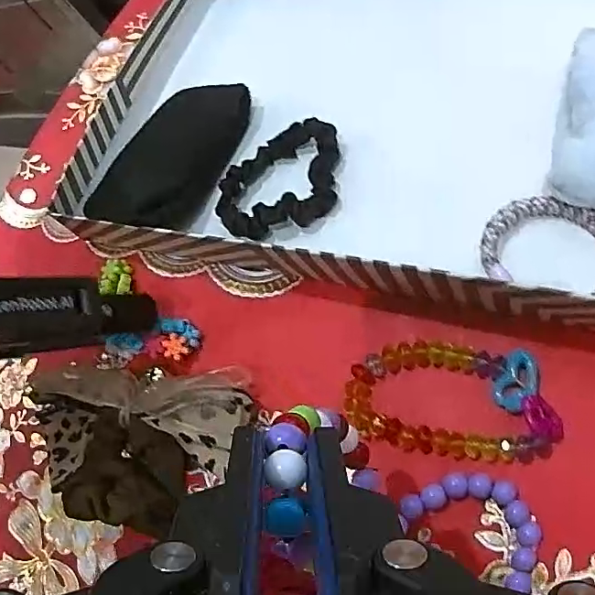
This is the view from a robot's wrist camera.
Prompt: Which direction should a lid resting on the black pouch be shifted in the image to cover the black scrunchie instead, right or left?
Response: Right.

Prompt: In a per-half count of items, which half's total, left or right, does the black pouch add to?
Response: Left.

